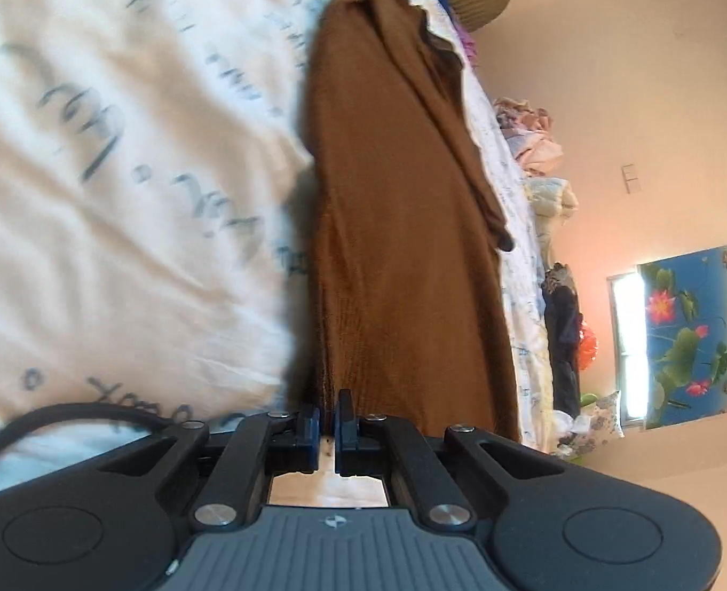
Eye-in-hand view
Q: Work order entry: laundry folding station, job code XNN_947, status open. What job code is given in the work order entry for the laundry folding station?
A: The job code is XNN_947.
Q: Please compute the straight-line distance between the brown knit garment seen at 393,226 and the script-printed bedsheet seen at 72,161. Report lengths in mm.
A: 182 mm
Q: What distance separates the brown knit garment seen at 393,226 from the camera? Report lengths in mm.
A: 234 mm
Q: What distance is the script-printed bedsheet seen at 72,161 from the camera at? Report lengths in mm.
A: 77 mm
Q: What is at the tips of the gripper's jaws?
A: The edge of a brown garment
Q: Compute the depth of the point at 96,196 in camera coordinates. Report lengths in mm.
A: 84 mm
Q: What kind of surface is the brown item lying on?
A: A white sheet printed with script
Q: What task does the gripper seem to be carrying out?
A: Handling or folding a piece of clothing
